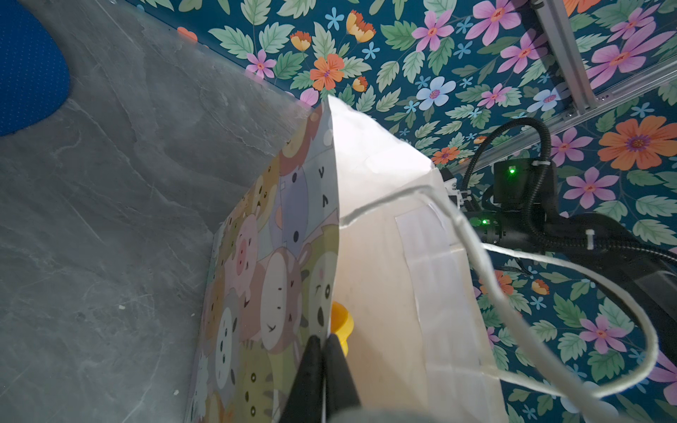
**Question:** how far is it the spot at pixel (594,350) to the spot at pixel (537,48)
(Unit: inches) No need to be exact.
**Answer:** 25 inches

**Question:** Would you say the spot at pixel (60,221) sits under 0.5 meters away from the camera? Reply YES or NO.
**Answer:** YES

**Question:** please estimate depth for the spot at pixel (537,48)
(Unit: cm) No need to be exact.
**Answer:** 48 centimeters

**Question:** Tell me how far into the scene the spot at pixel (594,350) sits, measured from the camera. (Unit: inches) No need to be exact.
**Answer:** 21 inches

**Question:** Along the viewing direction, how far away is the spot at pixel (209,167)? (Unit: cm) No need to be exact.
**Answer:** 36 centimeters

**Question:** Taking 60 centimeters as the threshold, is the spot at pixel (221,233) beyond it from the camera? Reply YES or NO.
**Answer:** NO

